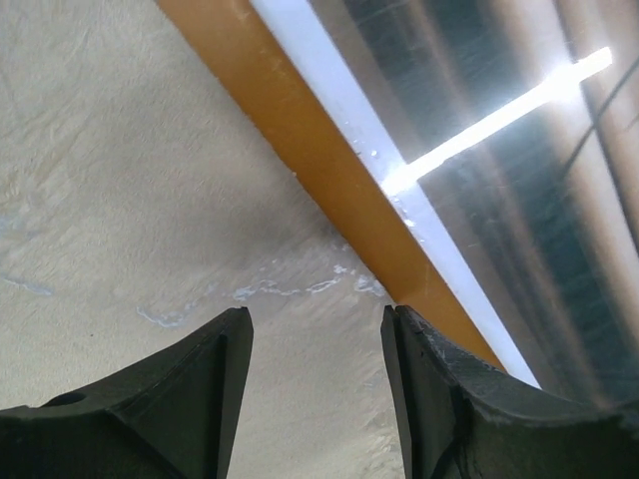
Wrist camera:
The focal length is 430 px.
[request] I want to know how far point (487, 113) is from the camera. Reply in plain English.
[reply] Looking through the camera, point (487, 113) is about 14.8 centimeters away.
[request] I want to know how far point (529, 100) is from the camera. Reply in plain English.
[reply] Looking through the camera, point (529, 100) is about 14.7 centimeters away.
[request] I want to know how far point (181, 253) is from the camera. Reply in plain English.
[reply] Looking through the camera, point (181, 253) is about 16.5 centimeters away.
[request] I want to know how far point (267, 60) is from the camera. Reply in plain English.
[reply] Looking through the camera, point (267, 60) is about 13.7 centimeters away.
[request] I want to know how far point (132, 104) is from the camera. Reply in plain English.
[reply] Looking through the camera, point (132, 104) is about 14.1 centimeters away.
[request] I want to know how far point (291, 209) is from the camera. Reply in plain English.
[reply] Looking through the camera, point (291, 209) is about 16.0 centimeters away.
